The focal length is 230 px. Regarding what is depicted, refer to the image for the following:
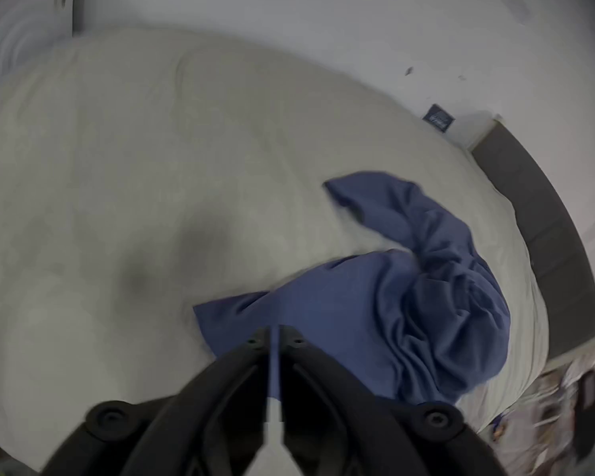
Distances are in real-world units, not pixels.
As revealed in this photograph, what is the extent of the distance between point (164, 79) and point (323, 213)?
33.0cm

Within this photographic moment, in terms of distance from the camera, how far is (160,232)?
0.168 metres

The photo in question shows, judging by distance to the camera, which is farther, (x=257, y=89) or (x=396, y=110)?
(x=396, y=110)

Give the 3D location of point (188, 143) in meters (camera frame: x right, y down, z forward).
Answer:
(-0.121, -0.107, 0.221)

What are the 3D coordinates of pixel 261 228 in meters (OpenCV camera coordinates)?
(-0.034, -0.009, 0.213)

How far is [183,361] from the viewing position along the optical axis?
13.4cm

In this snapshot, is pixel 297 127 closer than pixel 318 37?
Yes

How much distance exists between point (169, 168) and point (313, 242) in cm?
16.7

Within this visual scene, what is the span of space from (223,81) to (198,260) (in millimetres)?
321

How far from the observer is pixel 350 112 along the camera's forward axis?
0.445m

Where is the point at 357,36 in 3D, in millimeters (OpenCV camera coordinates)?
(287, -836, 684)

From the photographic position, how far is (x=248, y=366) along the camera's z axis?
7.7cm

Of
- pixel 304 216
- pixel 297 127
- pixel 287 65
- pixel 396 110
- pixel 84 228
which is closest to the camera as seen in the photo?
pixel 84 228

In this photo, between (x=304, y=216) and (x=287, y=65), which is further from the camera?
(x=287, y=65)

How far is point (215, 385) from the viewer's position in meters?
0.062

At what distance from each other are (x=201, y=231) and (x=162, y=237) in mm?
35

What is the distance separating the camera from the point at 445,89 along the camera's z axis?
83.7cm

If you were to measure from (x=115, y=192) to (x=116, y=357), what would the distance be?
146 mm

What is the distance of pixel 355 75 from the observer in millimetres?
753

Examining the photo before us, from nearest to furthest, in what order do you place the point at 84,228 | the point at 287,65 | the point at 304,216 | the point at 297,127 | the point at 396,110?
the point at 84,228 < the point at 304,216 < the point at 297,127 < the point at 287,65 < the point at 396,110

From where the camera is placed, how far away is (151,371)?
119 mm

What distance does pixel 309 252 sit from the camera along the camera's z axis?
22.4 cm

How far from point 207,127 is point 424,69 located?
1115 millimetres
